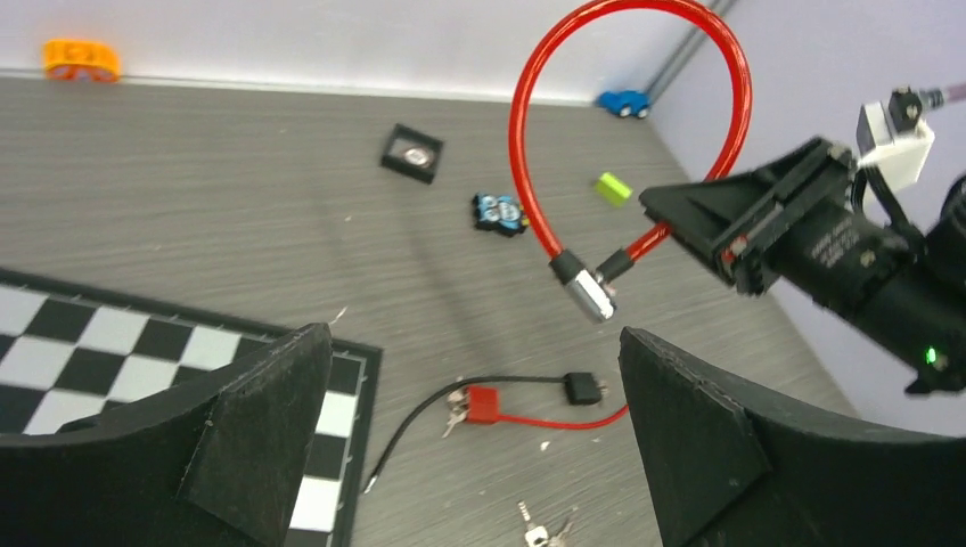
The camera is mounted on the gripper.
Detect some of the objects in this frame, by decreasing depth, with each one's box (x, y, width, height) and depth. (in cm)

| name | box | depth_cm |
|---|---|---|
| blue toy car | [597, 90, 53, 29] | 90.0 |
| yellow-green block | [595, 172, 38, 35] | 73.8 |
| black square box | [380, 124, 64, 59] | 63.4 |
| blue toy car | [472, 193, 57, 44] | 62.2 |
| orange toy vehicle | [43, 39, 78, 44] | 49.9 |
| black and white checkerboard | [0, 270, 382, 277] | 36.2 |
| black cable | [850, 169, 17, 48] | 30.3 |

